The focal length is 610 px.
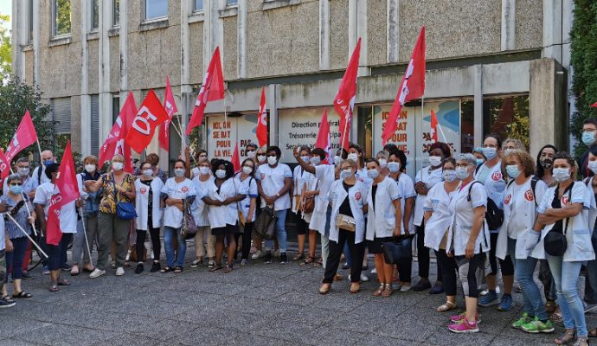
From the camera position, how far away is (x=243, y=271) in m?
9.81

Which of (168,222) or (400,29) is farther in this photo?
(400,29)

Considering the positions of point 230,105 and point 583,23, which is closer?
point 583,23

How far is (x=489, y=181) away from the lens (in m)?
7.18

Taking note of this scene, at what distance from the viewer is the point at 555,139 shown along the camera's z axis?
418 inches

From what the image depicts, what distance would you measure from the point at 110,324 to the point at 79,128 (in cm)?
1271

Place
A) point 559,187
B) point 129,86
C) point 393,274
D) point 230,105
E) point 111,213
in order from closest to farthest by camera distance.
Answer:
point 559,187 < point 393,274 < point 111,213 < point 230,105 < point 129,86

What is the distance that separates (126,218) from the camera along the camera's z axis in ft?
32.5

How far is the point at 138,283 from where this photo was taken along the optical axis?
9266 mm

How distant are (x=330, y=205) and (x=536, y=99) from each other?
4608 millimetres

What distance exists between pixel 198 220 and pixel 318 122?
4.21m

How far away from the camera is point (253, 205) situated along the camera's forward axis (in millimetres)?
10234

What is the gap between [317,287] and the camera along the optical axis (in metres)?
8.48

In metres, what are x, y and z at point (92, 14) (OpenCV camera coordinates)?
(-6.24, -4.80, 18.48)

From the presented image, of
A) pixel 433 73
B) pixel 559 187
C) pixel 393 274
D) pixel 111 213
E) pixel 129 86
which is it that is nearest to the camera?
pixel 559 187

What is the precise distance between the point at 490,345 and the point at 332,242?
9.12 ft

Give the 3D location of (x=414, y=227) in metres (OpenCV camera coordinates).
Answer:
(1.59, 0.74, 8.34)

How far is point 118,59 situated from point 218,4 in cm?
392

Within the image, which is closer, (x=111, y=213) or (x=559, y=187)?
(x=559, y=187)

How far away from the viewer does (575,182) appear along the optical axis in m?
5.88

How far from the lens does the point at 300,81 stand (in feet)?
46.3

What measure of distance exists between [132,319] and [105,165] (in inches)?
397

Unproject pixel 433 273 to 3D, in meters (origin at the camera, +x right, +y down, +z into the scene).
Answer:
(2.01, 1.51, 9.15)
